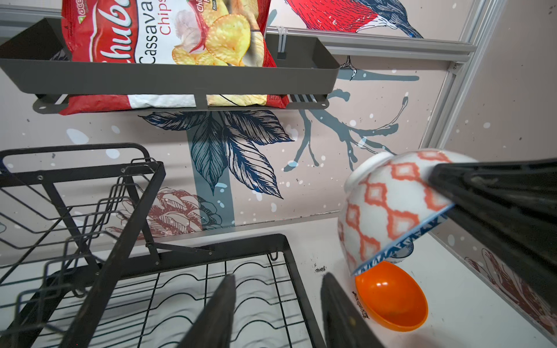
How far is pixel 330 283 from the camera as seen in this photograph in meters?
0.083

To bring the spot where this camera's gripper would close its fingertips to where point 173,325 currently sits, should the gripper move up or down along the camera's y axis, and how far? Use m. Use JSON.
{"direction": "down", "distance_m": 0.181}

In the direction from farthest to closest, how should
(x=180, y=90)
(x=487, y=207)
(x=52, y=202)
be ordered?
(x=52, y=202)
(x=180, y=90)
(x=487, y=207)

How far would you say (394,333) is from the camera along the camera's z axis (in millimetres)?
332

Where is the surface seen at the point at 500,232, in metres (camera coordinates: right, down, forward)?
(0.093, 0.024, 0.081)

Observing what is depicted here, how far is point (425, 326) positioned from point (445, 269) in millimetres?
160

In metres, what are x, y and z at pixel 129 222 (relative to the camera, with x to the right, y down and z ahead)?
(-0.136, 0.045, 0.180)

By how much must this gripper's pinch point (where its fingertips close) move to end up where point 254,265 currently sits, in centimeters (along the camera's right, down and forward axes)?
(-4.7, 13.6, 31.1)

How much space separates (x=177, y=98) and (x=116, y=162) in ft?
0.933

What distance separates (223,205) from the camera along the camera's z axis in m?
0.530

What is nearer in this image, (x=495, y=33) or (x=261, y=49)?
(x=261, y=49)

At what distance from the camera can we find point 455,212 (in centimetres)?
9.3

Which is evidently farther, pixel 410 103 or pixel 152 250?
pixel 410 103

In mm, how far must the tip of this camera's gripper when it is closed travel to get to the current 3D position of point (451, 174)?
98

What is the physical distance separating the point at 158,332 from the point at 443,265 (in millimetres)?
585

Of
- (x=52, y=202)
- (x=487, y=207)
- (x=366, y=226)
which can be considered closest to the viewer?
(x=487, y=207)

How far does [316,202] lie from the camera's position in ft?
1.971

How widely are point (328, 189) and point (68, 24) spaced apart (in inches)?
23.07

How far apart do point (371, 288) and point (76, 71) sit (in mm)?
524

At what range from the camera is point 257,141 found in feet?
1.576

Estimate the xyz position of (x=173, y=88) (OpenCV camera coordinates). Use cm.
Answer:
(-12.9, -9.5, 24.5)

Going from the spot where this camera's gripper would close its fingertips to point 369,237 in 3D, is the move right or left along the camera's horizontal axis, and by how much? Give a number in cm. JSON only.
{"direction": "right", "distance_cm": 5.2}

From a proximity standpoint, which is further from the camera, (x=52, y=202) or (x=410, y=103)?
(x=410, y=103)

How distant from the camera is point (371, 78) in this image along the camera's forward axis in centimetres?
47.0

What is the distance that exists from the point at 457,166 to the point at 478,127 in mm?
544

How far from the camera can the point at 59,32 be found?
0.277 meters

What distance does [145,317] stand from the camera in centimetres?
31.6
